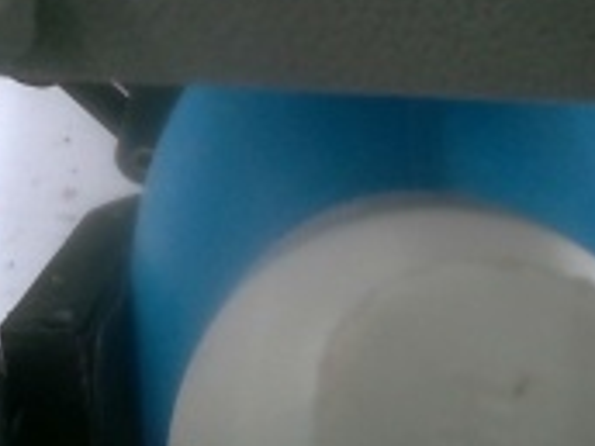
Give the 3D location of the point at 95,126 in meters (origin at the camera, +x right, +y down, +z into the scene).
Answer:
(-0.086, -0.041, 0.319)

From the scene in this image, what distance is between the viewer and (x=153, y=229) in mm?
82

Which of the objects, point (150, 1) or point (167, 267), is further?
point (167, 267)

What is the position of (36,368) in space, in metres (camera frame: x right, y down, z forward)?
(-0.026, 0.014, 0.074)

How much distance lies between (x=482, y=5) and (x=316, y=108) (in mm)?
32

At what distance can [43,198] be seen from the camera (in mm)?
320

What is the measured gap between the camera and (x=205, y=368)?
0.206 ft

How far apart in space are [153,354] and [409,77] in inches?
1.84

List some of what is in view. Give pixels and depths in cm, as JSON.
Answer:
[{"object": "white cap", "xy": [434, 420], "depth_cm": 5.7}]

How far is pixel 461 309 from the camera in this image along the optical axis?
57 millimetres

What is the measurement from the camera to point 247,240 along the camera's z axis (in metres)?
0.075

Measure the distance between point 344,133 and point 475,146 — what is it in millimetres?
13

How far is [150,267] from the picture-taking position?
81 millimetres

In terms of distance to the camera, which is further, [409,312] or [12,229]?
[12,229]

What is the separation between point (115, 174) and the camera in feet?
1.053

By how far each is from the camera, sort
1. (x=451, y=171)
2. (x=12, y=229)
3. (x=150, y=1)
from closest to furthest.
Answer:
(x=150, y=1) < (x=451, y=171) < (x=12, y=229)

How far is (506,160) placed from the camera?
0.240 feet
